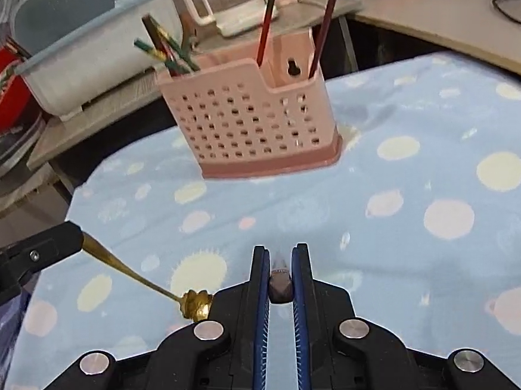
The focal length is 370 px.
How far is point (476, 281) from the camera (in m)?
0.25
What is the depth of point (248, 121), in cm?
41.2
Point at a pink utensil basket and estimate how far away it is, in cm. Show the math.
Position in the image: (248, 120)
Edge pixels: (230, 46), (267, 174)
Span in pixels = sqrt((267 - 230)**2 + (174 - 46)**2) = 133 px
Real span ~ 16.2 cm
Depth = focal length * real span / span in pixels = 370 * 16.2 / 133 = 45.1 cm
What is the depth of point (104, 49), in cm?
71.0
